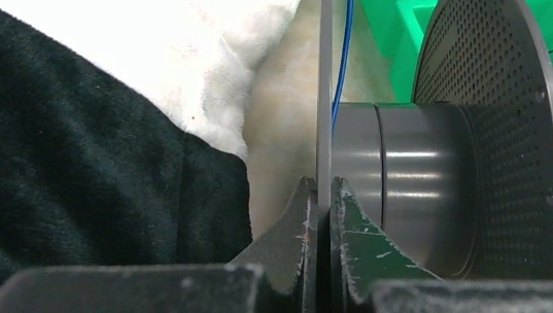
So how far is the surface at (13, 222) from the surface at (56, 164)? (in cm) About 2.2 centimetres
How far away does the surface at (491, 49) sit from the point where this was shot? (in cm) About 15.3 centimetres
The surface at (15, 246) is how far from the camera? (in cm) About 13.9 centimetres
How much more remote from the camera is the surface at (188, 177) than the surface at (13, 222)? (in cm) About 5.4 centimetres
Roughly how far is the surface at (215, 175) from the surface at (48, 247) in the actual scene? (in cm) About 7.6 centimetres
